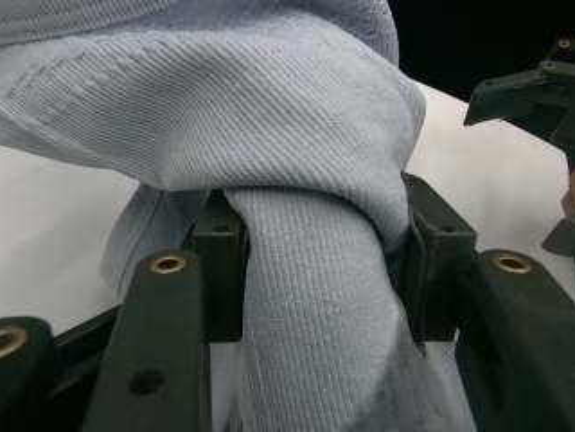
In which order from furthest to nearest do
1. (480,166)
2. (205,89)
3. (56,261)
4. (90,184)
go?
(480,166) → (90,184) → (56,261) → (205,89)

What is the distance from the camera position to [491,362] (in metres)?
0.068

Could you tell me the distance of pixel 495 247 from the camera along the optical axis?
0.874 feet

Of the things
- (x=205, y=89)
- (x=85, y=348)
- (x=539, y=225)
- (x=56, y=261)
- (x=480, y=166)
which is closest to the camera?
(x=85, y=348)

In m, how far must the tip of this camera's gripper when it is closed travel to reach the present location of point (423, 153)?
0.245

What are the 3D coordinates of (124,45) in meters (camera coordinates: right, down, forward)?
(-0.036, -0.038, 0.086)

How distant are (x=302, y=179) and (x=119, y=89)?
1.87 inches

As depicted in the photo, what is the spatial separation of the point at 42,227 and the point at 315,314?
0.183 meters

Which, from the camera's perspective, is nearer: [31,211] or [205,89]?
[205,89]

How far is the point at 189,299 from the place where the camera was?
0.211ft

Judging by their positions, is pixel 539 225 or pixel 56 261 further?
pixel 539 225

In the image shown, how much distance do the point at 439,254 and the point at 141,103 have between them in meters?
0.075

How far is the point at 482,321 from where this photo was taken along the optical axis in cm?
7.0

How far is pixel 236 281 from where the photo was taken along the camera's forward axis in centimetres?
8.0

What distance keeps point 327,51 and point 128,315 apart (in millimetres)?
71

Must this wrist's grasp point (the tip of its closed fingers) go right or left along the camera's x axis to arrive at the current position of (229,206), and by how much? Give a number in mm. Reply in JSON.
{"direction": "left", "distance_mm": 24}

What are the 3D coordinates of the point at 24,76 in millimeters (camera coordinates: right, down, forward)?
(-62, -33, 91)

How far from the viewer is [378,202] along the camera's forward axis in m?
0.085

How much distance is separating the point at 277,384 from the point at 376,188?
0.045 meters

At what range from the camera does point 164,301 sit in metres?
0.064

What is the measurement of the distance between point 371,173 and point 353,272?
0.022 metres

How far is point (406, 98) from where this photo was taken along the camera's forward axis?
107 mm

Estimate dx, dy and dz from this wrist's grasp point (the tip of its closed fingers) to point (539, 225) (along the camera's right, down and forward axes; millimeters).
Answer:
(183, 5, 184)

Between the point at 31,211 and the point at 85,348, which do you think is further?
the point at 31,211

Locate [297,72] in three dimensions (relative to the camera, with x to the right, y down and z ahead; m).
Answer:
(0.002, -0.031, 0.086)

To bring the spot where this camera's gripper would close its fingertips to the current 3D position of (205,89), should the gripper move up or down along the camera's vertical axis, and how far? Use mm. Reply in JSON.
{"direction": "up", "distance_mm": 30}

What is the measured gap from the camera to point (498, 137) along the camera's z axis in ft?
1.228
